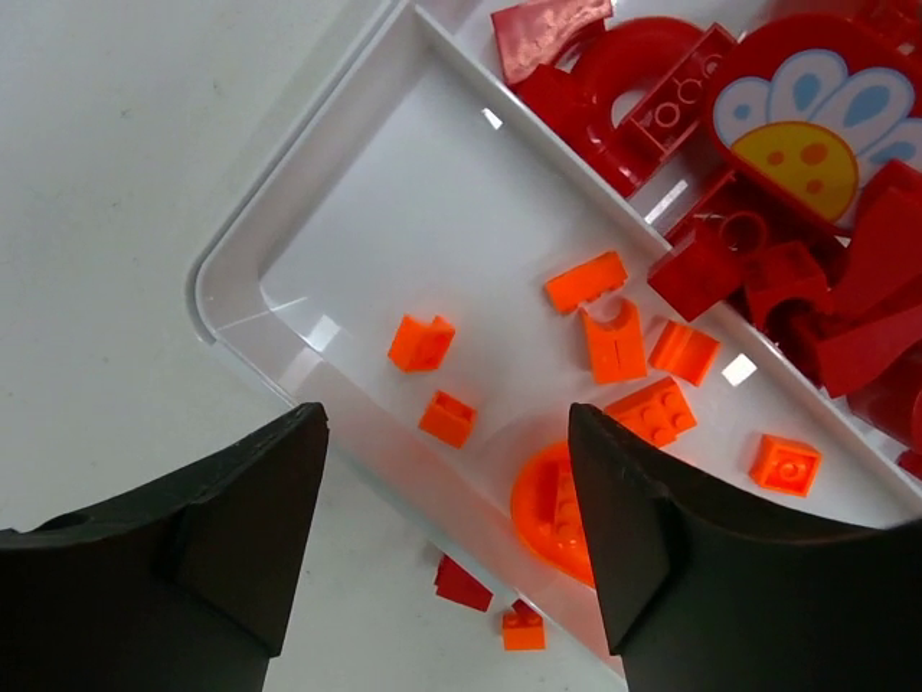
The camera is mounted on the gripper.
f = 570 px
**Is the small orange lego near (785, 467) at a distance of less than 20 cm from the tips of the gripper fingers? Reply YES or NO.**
YES.

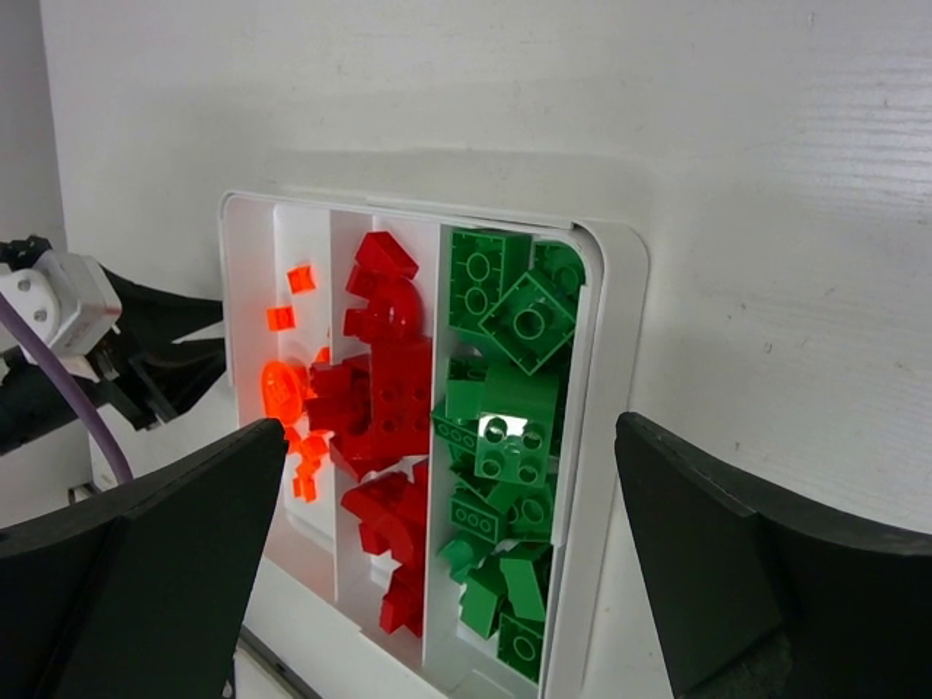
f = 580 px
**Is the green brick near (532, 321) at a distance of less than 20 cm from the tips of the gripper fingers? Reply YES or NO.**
YES.

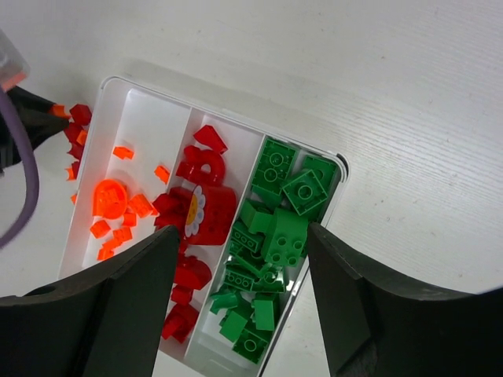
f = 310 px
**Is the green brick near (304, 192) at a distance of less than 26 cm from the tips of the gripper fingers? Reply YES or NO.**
YES.

